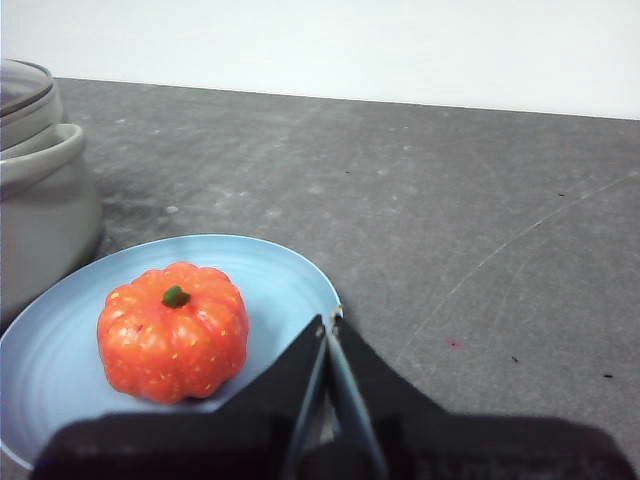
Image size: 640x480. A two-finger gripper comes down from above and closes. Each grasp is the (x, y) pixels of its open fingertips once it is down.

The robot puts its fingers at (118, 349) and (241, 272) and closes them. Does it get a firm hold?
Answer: No

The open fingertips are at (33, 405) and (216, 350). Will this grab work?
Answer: No

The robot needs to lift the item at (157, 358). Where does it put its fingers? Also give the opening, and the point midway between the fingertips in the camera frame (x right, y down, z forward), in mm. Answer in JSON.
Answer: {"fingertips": [[88, 357], [253, 307]], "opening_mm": 90, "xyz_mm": [-86, 52, 255]}

